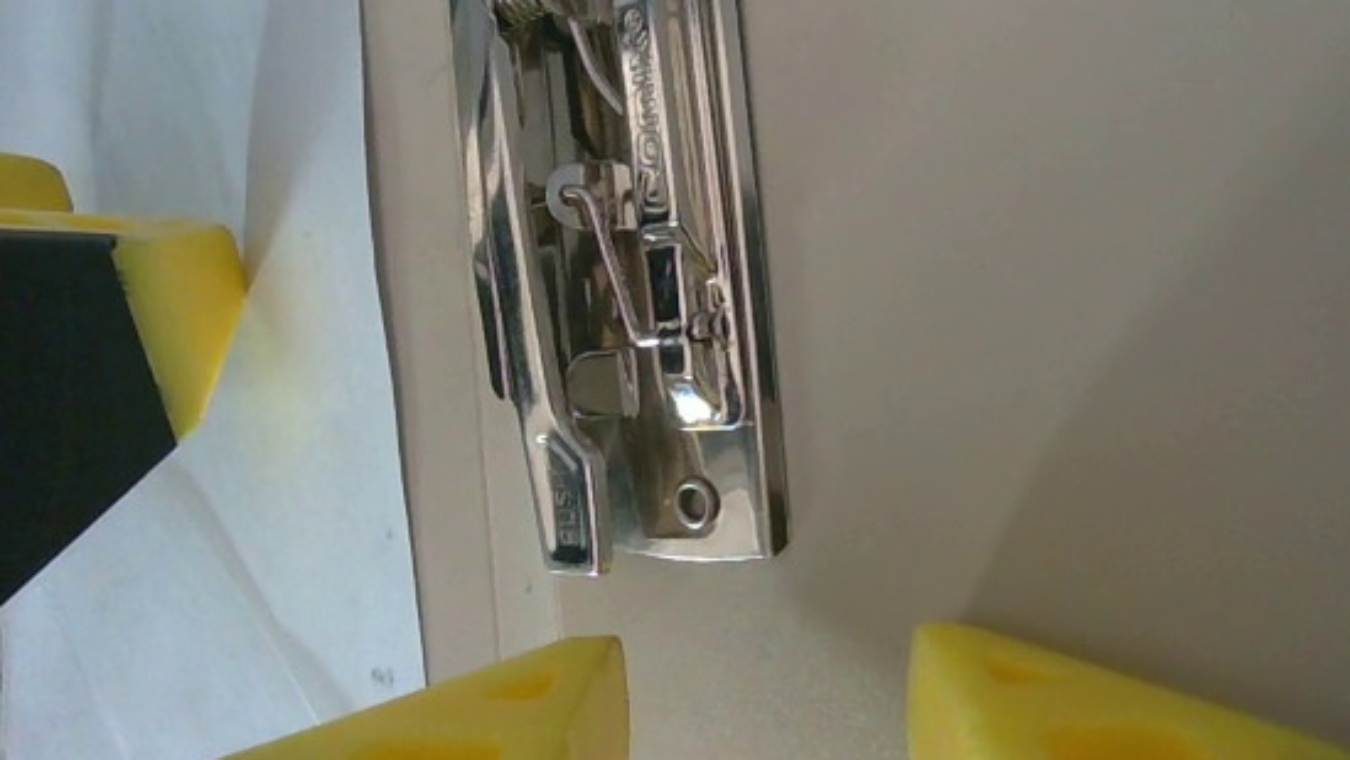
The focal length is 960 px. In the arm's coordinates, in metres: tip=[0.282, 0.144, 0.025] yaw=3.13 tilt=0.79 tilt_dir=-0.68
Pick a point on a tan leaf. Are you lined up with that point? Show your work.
Tan leaf: pixel (1152, 166)
Spot straight below the gripper: (818, 654)
Offset right in the image ≈ 0.035 m
Offset up in the image ≈ 0.046 m
Image right, in the arm's axes = (cos(yaw), sin(yaw)) = (cos(3.13), sin(3.13)) = (-1.000, 0.012)
Image up, in the arm's axes = (-sin(yaw), cos(yaw)) = (-0.012, -1.000)
Move = offset right × image right + offset up × image up = 0.035 × (-1.000, 0.012) + 0.046 × (-0.012, -1.000) = (-0.036, -0.046) m
Goal = tip + move = (0.282, 0.144) + (-0.036, -0.046) = (0.246, 0.098) m
Distance to move = √((-0.036)² + (-0.046)²) = 0.058 m
Lined up (within 0.02 m)? 0.058 ≥ 0.02, so no
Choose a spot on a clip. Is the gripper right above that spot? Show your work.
Clip: pixel (615, 166)
Spot straight below the gripper: (818, 654)
Offset right in the image ≈ -0.020 m
Offset up in the image ≈ 0.053 m
Image right, in the arm's axes = (cos(yaw), sin(yaw)) = (cos(3.13), sin(3.13)) = (-1.000, 0.012)
Image up, in the arm's axes = (-sin(yaw), cos(yaw)) = (-0.012, -1.000)
Move = offset right × image right + offset up × image up = -0.020 × (-1.000, 0.012) + 0.053 × (-0.012, -1.000) = (0.019, -0.053) m
Goal = tip + move = (0.282, 0.144) + (0.019, -0.053) = (0.301, 0.091) m
Distance to move = √(0.019² + (-0.053)²) = 0.056 m
Lined up (within 0.02 m)? 0.056 ≥ 0.02, so no
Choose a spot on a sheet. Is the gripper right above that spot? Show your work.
Sheet: pixel (168, 18)
Spot straight below the gripper: (818, 654)
Offset right in the image ≈ -0.151 m
Offset up in the image ≈ 0.098 m
Image right, in the arm's axes = (cos(yaw), sin(yaw)) = (cos(3.13), sin(3.13)) = (-1.000, 0.012)
Image up, in the arm's axes = (-sin(yaw), cos(yaw)) = (-0.012, -1.000)
Move = offset right × image right + offset up × image up = -0.151 × (-1.000, 0.012) + 0.098 × (-0.012, -1.000) = (0.150, -0.100) m
Goal = tip + move = (0.282, 0.144) + (0.150, -0.100) = (0.432, 0.044) m
Distance to move = √(0.150² + (-0.100)²) = 0.180 m
Lined up (within 0.02 m)? 0.180 ≥ 0.02, so no
